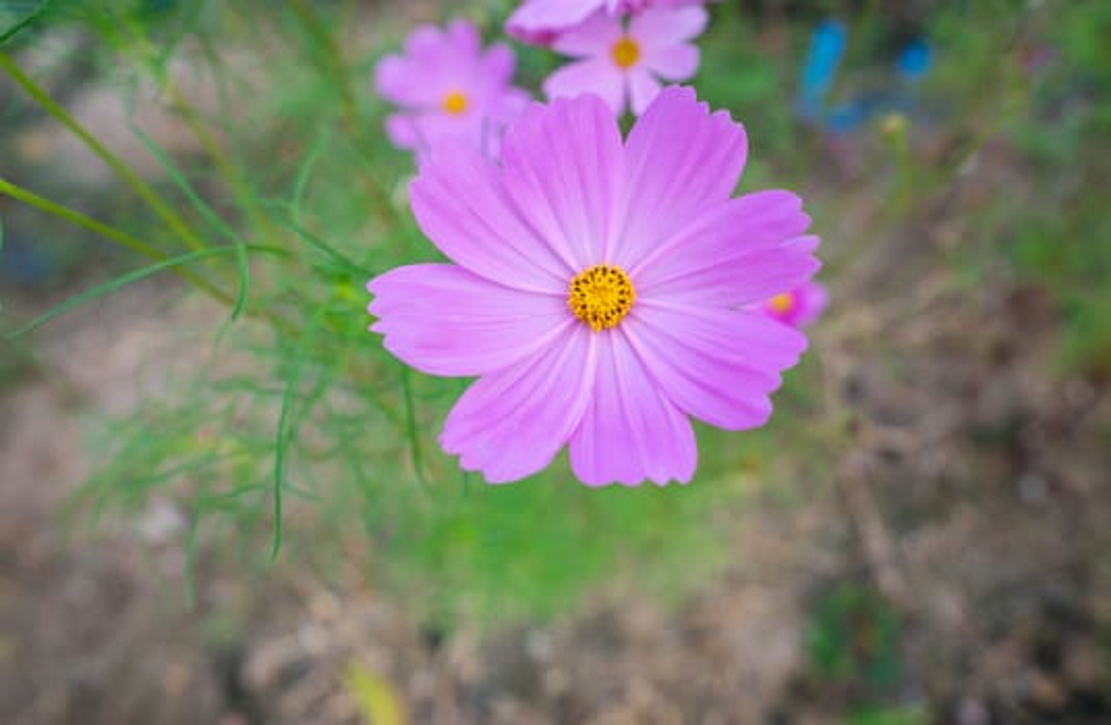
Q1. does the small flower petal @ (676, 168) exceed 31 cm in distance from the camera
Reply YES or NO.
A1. NO

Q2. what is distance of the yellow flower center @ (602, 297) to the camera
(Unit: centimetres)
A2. 17.2

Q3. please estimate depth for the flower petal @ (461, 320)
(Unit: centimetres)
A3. 15.7

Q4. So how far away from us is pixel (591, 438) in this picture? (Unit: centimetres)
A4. 15.7

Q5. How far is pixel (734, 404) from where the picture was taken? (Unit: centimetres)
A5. 15.1

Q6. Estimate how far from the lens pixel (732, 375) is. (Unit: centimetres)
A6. 15.4

